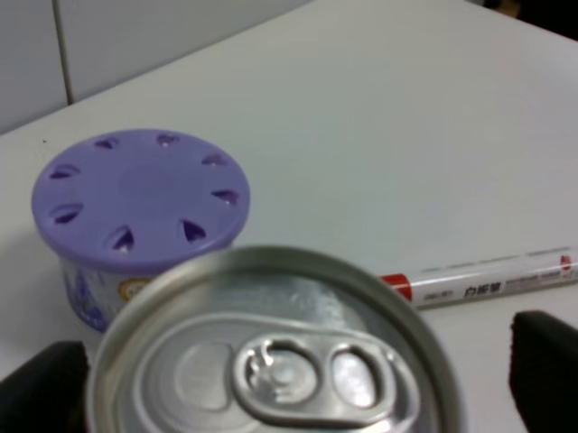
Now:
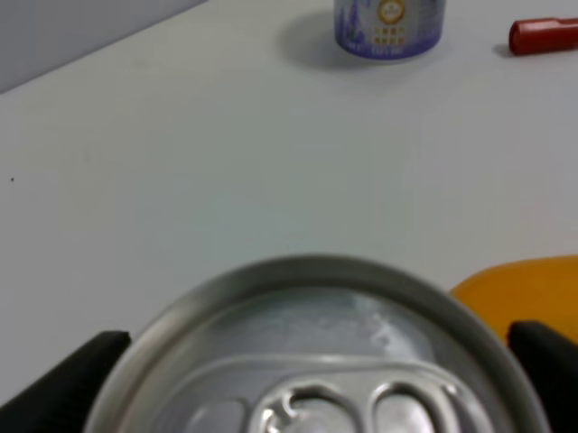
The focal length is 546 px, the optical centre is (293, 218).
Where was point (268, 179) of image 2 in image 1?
out of view
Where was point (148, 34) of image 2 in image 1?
out of view
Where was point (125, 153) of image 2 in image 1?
out of view
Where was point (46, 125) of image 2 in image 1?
out of view
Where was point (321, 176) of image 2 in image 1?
out of view
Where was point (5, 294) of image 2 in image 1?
out of view
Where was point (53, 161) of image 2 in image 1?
out of view
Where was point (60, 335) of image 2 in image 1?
out of view
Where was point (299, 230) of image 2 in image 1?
out of view
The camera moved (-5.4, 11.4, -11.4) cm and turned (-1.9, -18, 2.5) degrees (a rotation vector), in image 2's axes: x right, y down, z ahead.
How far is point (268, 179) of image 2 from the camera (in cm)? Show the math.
Match in image 1: out of view, so can't triangulate
Depth ≈ 29.9 cm
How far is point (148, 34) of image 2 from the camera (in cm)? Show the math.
Match in image 1: out of view, so can't triangulate
Depth ≈ 42.7 cm
